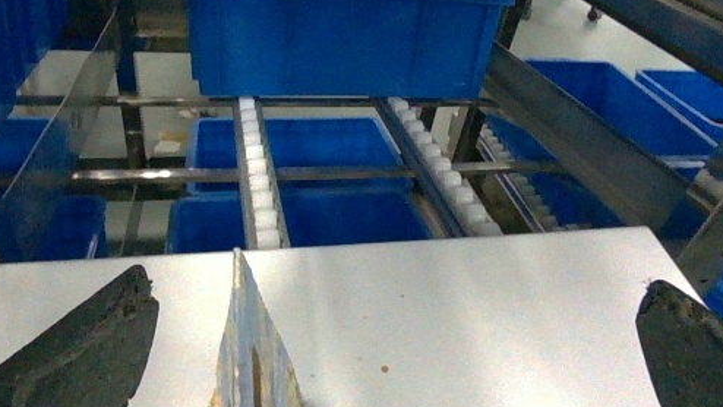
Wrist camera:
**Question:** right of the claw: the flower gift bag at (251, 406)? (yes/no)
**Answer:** no

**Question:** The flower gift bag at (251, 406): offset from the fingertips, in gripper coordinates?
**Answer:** 0.047 m left, 0.126 m down, 0.069 m forward

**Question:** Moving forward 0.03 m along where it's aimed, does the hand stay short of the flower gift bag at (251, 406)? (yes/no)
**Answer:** yes

